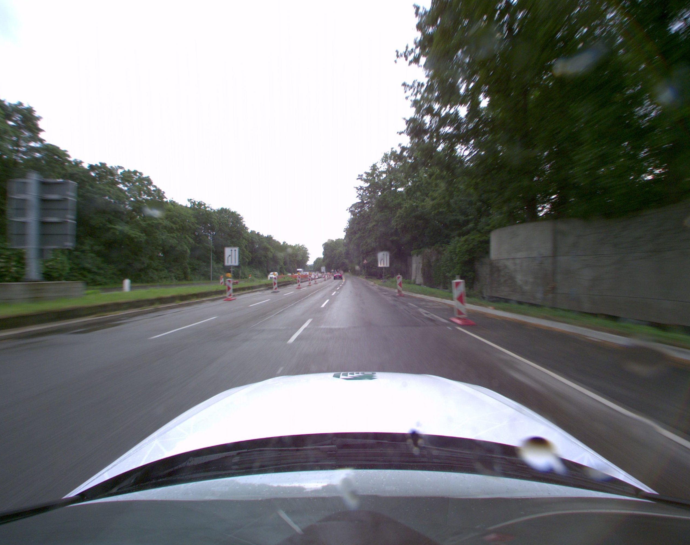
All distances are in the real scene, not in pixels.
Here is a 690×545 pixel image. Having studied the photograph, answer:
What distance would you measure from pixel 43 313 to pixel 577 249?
18.3m

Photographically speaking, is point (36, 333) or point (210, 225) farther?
point (210, 225)

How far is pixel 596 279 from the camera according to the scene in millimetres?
9770

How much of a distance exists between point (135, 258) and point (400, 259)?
123ft

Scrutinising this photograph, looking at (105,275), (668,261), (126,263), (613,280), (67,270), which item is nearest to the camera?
(668,261)

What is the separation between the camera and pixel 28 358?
5281mm

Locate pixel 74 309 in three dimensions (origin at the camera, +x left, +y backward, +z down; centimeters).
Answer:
(885, -884, 119)

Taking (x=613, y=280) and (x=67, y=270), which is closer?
(x=613, y=280)

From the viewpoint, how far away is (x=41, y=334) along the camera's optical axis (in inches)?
288

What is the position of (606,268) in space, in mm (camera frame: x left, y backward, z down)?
(-9684, -9543, -129)

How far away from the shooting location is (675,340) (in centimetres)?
488

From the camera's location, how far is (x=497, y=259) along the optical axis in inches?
511

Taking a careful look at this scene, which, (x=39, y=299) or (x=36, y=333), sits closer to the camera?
(x=36, y=333)

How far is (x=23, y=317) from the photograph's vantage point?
294 inches

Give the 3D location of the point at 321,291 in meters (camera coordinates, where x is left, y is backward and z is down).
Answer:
(1.88, -21.36, 1.51)

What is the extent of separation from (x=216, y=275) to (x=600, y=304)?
183 feet

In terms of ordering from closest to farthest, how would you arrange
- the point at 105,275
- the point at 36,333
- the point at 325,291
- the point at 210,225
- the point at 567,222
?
1. the point at 36,333
2. the point at 567,222
3. the point at 325,291
4. the point at 105,275
5. the point at 210,225

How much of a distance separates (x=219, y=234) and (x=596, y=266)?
2609 inches

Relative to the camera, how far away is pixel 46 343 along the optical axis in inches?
254

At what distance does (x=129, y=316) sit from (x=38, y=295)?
271cm

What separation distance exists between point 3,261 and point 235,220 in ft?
127

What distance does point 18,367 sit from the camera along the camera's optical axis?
4756mm

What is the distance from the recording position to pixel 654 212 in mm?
8275
